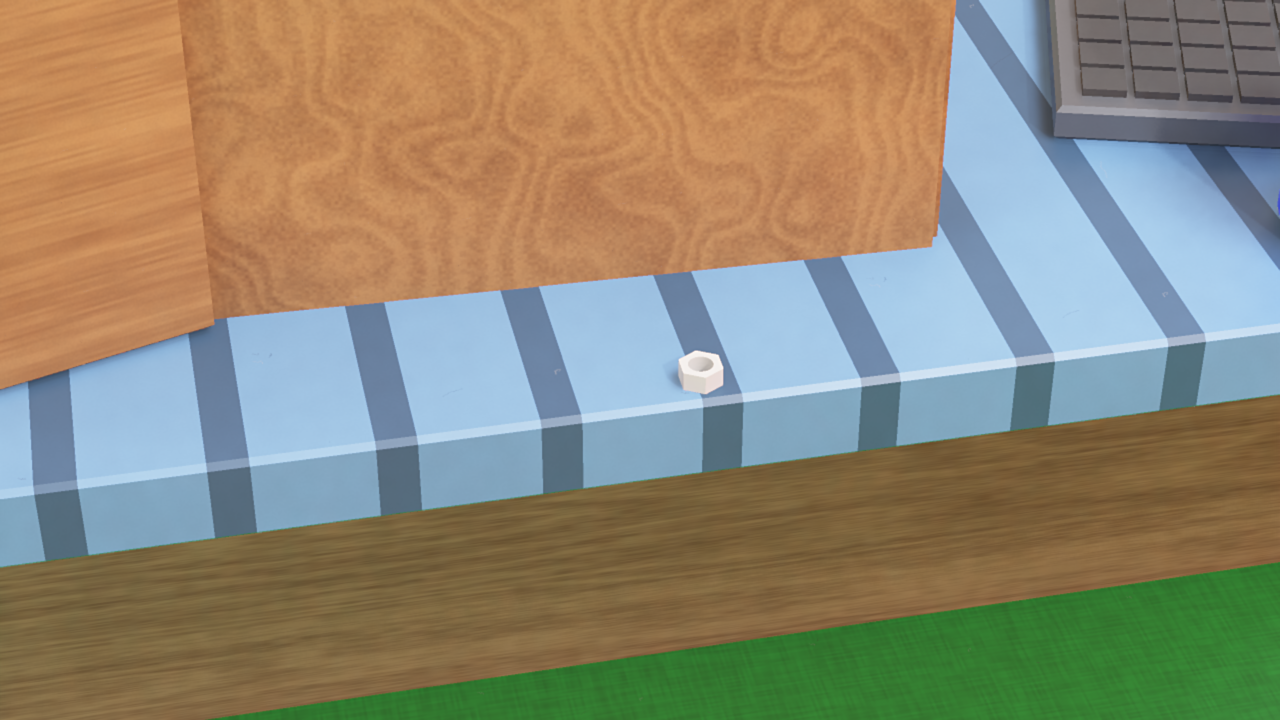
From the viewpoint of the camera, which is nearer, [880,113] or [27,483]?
[27,483]

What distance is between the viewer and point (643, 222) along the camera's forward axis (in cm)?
87.8

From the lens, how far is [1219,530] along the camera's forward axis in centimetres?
208.8

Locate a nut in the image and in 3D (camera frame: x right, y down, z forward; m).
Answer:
(700, 372), at (0.019, 0.004, 0.834)

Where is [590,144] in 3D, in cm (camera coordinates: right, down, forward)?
(-1.6, -7.0, 85.6)

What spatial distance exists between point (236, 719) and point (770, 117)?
3.989ft

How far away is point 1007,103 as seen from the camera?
3.227 feet

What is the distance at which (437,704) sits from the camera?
1988mm

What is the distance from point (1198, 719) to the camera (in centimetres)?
197.5

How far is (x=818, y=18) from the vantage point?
844 millimetres

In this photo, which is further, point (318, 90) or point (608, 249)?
point (608, 249)

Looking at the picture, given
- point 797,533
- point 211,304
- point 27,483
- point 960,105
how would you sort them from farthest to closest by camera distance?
1. point 797,533
2. point 960,105
3. point 211,304
4. point 27,483

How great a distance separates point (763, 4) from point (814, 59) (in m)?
0.028

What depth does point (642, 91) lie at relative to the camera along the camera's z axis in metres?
0.848

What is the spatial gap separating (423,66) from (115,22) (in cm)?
9.9

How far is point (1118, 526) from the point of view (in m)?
2.062

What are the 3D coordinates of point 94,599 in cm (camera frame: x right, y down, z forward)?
(-39.1, 17.2, 188.6)

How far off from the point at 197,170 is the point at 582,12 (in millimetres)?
132
